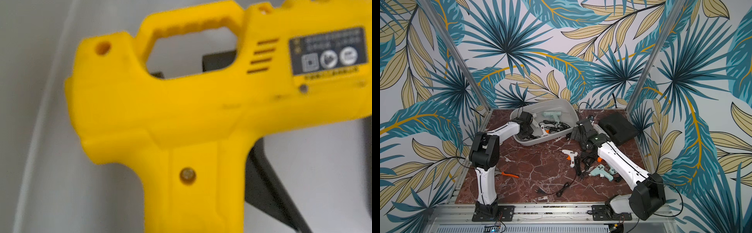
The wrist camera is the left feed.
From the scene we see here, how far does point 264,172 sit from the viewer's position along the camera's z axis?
0.09 meters

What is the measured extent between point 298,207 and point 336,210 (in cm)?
1.9

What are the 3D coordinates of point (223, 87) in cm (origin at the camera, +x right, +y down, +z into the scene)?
(0.9, -0.6, 6.6)

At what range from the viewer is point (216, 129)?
6.7 cm

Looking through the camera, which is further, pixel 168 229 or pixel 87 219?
pixel 87 219

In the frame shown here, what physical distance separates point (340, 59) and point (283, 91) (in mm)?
16

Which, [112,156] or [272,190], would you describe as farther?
[272,190]

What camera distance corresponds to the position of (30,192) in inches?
3.52

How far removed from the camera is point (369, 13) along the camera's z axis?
6.7cm

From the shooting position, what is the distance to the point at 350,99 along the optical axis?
0.07 m

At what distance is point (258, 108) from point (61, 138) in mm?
70

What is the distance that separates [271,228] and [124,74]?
0.287 ft

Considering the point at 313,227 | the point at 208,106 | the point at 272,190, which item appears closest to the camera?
the point at 208,106

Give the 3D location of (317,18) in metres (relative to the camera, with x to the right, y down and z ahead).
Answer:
(0.033, -0.023, 0.068)

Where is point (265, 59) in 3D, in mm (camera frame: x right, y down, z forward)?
(20, -13, 67)

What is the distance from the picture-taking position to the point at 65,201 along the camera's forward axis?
9.4cm

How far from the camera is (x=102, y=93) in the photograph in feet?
0.22

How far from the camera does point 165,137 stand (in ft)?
0.22

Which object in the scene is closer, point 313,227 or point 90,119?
point 90,119

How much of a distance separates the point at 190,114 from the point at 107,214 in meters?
0.06

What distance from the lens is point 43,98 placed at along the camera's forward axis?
97 mm

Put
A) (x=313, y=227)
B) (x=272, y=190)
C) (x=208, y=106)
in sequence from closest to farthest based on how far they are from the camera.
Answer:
1. (x=208, y=106)
2. (x=272, y=190)
3. (x=313, y=227)
